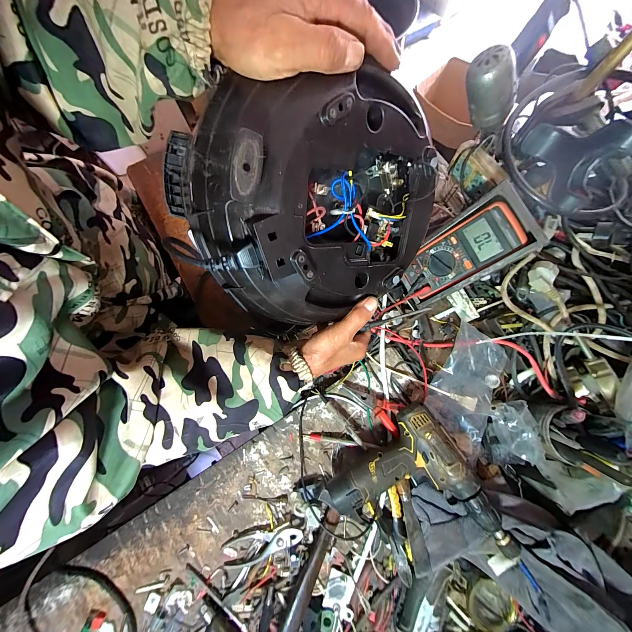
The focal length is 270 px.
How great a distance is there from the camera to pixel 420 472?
15.22 inches

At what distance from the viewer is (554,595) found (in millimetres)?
329

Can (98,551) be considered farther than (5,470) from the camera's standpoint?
Yes

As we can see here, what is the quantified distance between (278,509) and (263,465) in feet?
0.23

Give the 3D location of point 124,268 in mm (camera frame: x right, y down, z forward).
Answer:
(-286, -72, 400)

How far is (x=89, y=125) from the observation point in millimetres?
283

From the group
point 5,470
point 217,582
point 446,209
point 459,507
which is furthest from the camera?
point 446,209

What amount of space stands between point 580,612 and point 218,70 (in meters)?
0.68

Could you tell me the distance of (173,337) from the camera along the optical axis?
379 millimetres

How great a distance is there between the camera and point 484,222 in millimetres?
418

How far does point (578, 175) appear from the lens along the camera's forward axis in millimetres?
253

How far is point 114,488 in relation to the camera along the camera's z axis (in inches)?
10.50

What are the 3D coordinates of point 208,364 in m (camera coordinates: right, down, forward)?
(-0.136, 0.061, 0.338)

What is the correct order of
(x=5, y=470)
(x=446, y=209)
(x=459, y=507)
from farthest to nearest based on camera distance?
(x=446, y=209) → (x=459, y=507) → (x=5, y=470)

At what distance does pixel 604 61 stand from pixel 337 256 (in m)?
0.36

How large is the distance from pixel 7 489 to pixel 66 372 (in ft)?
0.32

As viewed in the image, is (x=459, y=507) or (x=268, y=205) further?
(x=459, y=507)

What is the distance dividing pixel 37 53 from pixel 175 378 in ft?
1.02

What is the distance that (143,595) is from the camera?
1.384ft

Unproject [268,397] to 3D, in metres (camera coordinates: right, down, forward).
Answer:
(-0.056, 0.097, 0.319)

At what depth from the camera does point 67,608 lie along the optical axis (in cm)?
41.3

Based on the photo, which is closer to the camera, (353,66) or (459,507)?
(353,66)

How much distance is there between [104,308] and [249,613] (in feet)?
1.71
